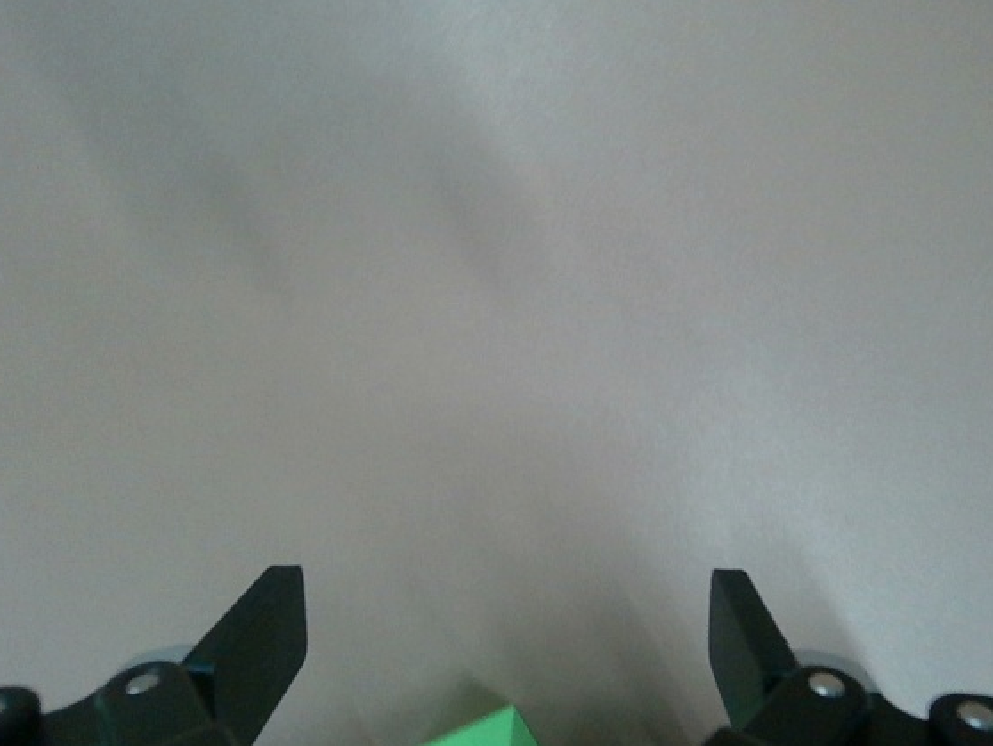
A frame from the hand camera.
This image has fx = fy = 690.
distance gripper fingertips→the green block at (x=495, y=741)?
1) 30.4cm
2) 20.8cm
Answer: 2) 20.8cm
